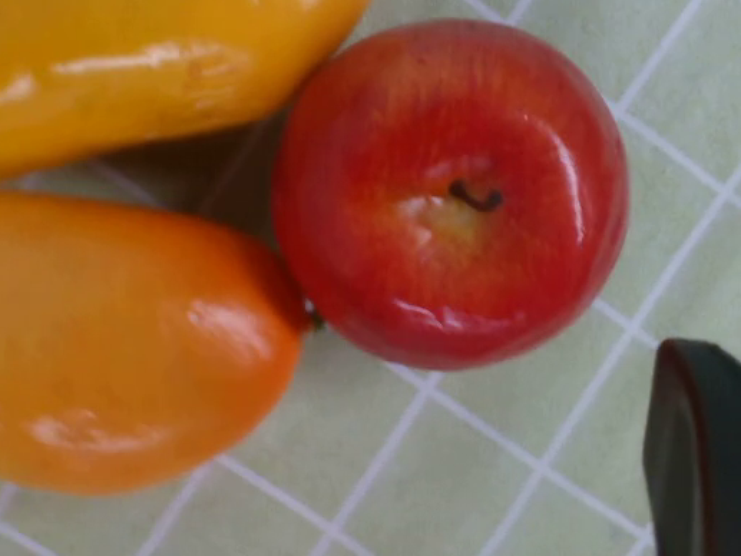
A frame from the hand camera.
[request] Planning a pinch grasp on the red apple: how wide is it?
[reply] approximately 78 mm
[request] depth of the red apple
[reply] approximately 174 mm
